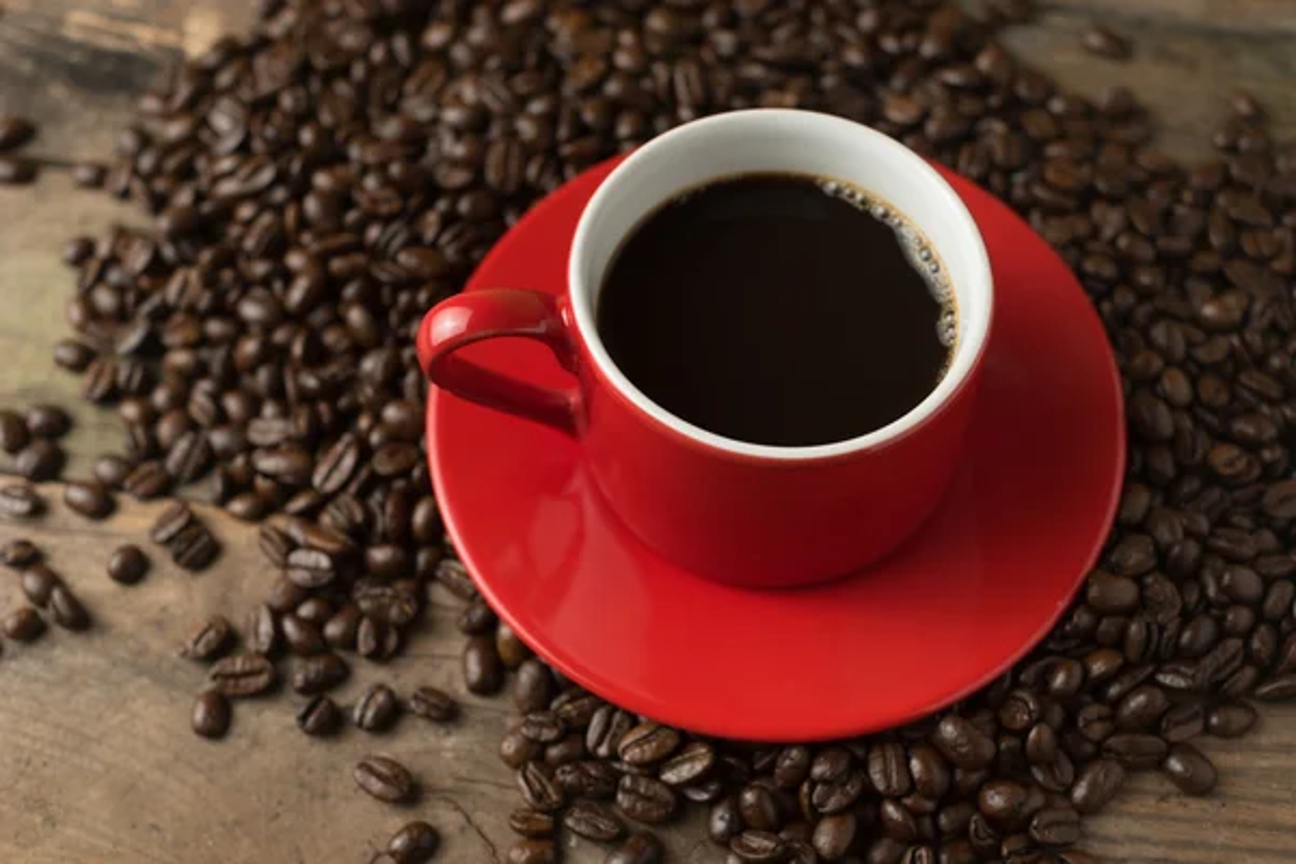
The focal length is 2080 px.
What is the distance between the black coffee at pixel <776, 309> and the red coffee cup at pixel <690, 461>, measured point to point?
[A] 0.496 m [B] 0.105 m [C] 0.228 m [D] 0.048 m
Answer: D
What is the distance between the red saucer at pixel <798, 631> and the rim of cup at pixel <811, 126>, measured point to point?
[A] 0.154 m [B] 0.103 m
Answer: B
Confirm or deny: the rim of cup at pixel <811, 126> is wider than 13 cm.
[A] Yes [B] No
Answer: B
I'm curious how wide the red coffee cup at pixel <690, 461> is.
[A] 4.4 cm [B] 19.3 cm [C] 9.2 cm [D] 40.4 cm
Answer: C
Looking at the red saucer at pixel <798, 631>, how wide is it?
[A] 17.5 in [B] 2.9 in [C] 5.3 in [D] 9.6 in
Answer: C
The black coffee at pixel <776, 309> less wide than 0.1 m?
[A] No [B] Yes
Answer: B
